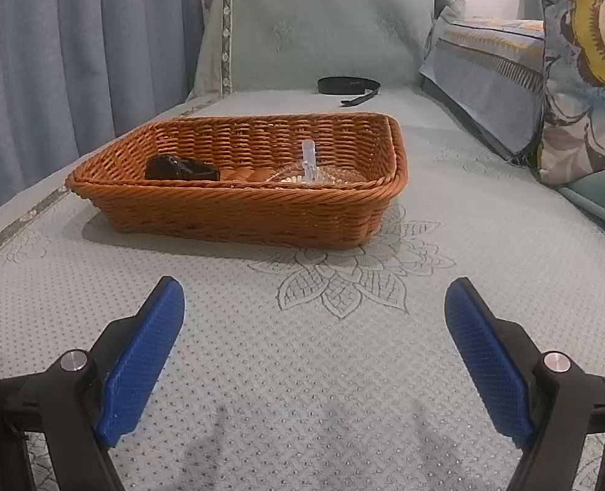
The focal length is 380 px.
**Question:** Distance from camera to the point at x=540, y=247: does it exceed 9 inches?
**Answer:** yep

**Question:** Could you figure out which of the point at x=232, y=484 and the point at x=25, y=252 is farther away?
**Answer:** the point at x=25, y=252

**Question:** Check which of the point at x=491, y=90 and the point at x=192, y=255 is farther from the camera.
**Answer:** the point at x=491, y=90

